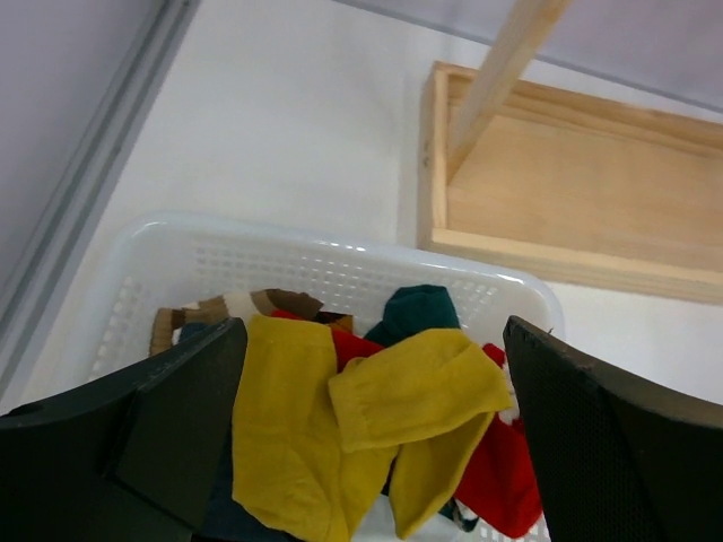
Input: how much do we shift the wrist sideways to center the fingers on the basket at pixel (172, 259)
Reply in plain English.
Output: 15 centimetres to the left to line up with the basket at pixel (172, 259).
Input: Looking at the image, how far left or right of the fingertips is the mustard sock at pixel (427, 395)? Answer in a sentence.
Output: It comes to 4 centimetres to the right.
Input: How much more forward travel do the fingers need to be level with the basket at pixel (172, 259)? Tell me briefly.
Output: Approx. 14 centimetres.
Input: By how much should the gripper move forward to bring its tips level with the mustard sock at pixel (427, 395)? Tell me briefly.
Output: Approx. 4 centimetres.
